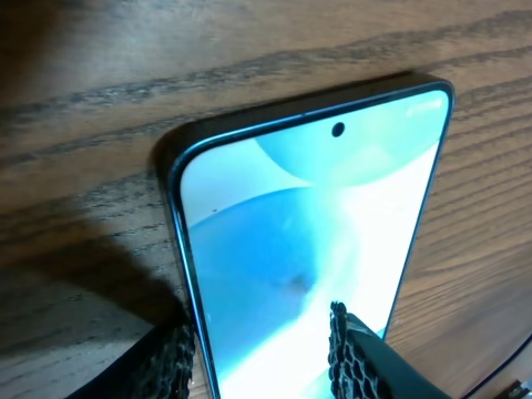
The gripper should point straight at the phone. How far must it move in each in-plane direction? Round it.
1 cm right, then 4 cm up
